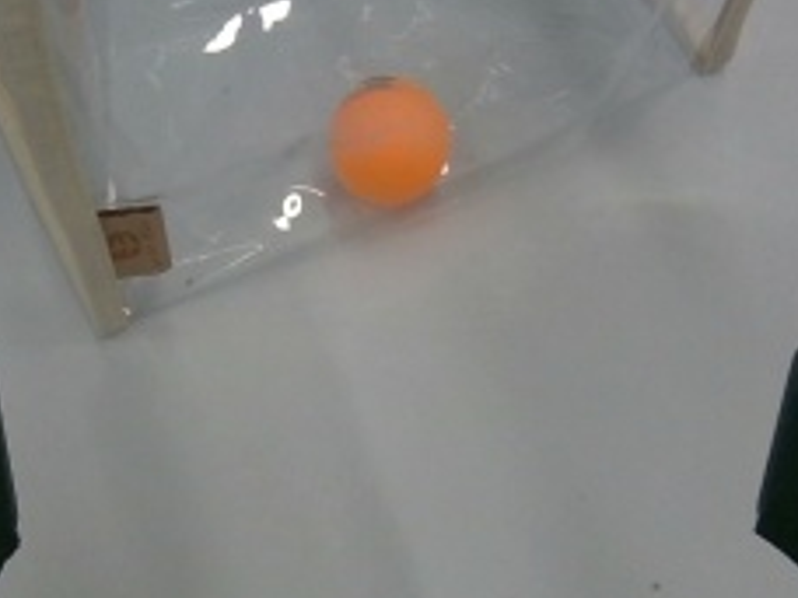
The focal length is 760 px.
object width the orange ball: 4.3 cm
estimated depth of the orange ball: 25.8 cm
